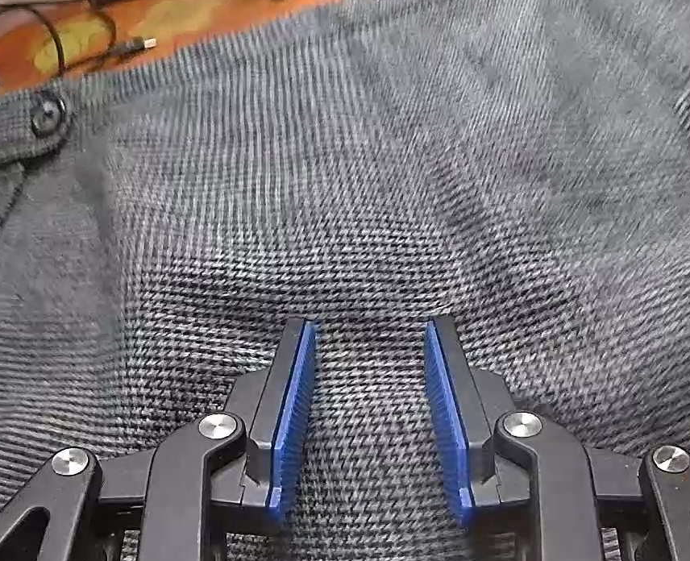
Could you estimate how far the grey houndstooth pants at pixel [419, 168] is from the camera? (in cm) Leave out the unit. 13.8
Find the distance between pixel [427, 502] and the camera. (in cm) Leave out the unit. 10.2
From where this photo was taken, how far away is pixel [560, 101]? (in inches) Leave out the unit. 5.5
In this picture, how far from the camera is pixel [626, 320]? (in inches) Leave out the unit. 4.1
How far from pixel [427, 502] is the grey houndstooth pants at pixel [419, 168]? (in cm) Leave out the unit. 9.0
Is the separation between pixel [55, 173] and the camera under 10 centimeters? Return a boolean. false
